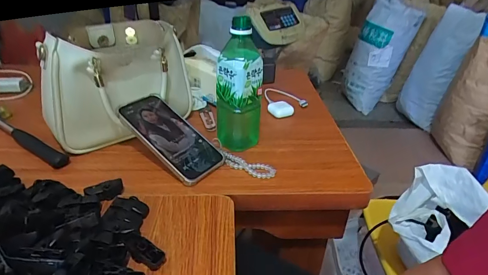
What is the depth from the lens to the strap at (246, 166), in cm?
49.7
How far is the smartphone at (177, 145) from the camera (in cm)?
50.8
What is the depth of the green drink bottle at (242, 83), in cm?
52.1
